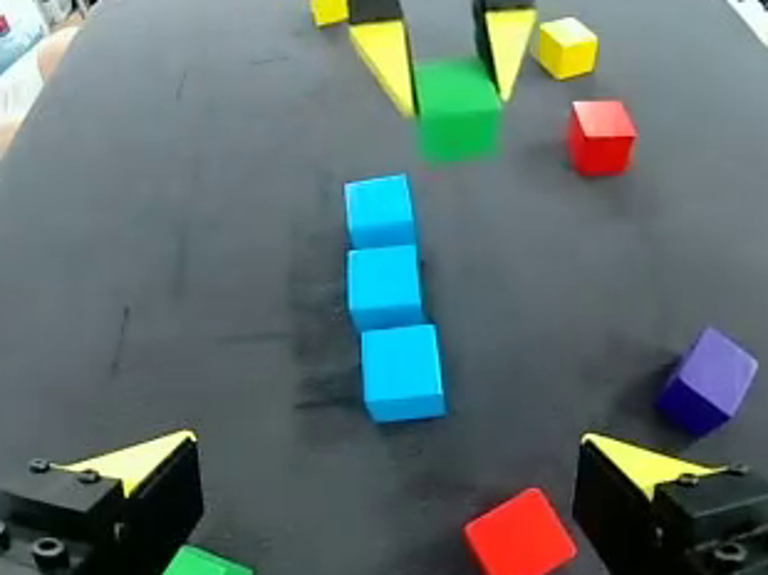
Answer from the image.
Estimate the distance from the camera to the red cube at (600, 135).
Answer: Its depth is about 25.8 cm.
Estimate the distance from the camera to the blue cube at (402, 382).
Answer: Its depth is about 19.5 cm.
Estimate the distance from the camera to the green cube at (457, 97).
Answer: Its depth is about 18.9 cm.
